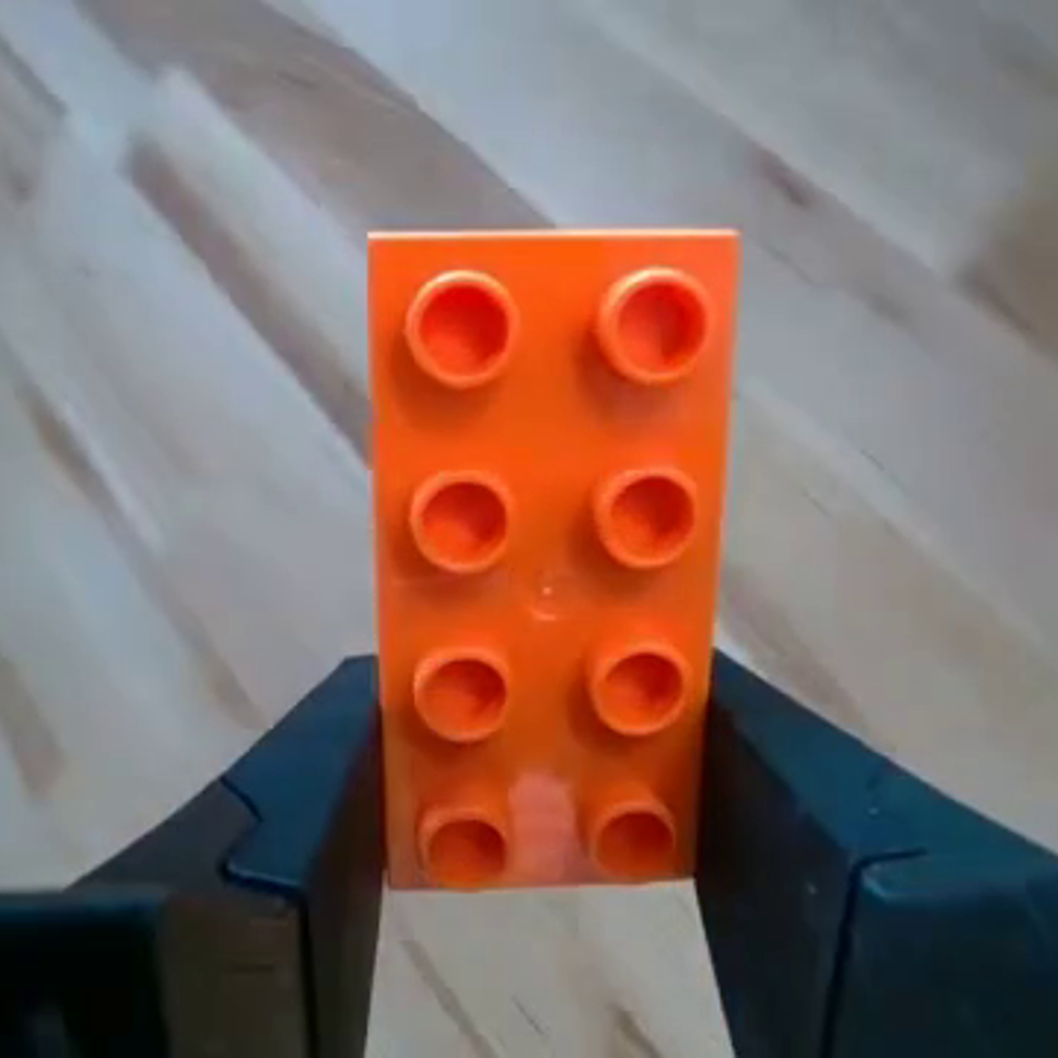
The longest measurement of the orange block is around 6.1 cm.
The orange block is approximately 3.1 cm in width.
